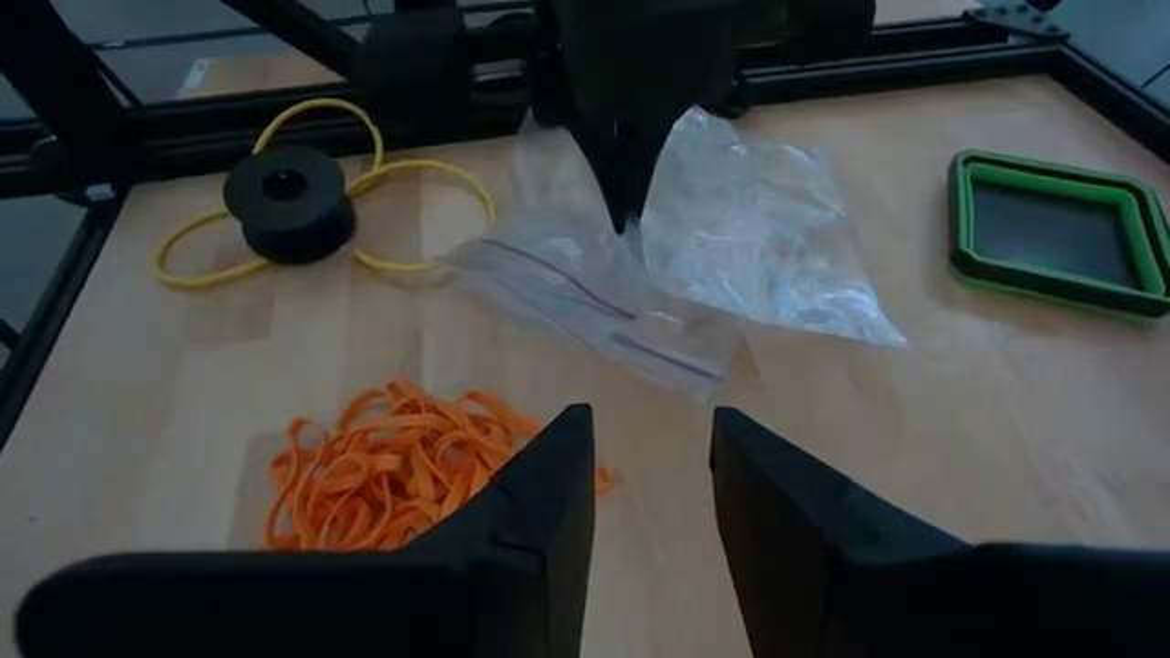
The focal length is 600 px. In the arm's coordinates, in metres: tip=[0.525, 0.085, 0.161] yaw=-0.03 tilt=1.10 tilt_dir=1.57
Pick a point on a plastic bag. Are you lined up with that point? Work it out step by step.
Plastic bag: at (744, 234)
Going straight down, the gripper lands at: (633, 657)
Gap right in the picture: about 0.078 m
Gap up in the picture: about 0.229 m
Picture right, in the arm's axes = (cos(yaw), sin(yaw)) = (cos(-0.03), sin(-0.03)) = (1.000, -0.030)
Picture up, in the arm's axes = (-sin(yaw), cos(yaw)) = (0.030, 1.000)
Move = gap right * picture right + gap up * picture up = 0.078 * (1.000, -0.030) + 0.229 * (0.030, 1.000) = (0.085, 0.227) m
Goal = tip + move = (0.525, 0.085) + (0.085, 0.227) = (0.610, 0.312) m
Distance to move = sqrt(0.085^2 + 0.227^2) = 0.242 m
Lined up (within 0.02 m)? 0.242 >= 0.02, so no
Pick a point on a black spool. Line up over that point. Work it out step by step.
Black spool: at (286, 200)
Going straight down, the gripper lands at: (633, 657)
Gap right in the picture: about -0.195 m
Gap up in the picture: about 0.231 m
Picture right, in the arm's axes = (cos(yaw), sin(yaw)) = (cos(-0.03), sin(-0.03)) = (1.000, -0.030)
Picture up, in the arm's axes = (-sin(yaw), cos(yaw)) = (0.030, 1.000)
Move = gap right * picture right + gap up * picture up = -0.195 * (1.000, -0.030) + 0.231 * (0.030, 1.000) = (-0.188, 0.237) m
Goal = tip + move = (0.525, 0.085) + (-0.188, 0.237) = (0.337, 0.322) m
Distance to move = sqrt((-0.188)^2 + 0.237^2) = 0.303 m
Already lined up (within 0.02 m)? 0.303 >= 0.02, so no
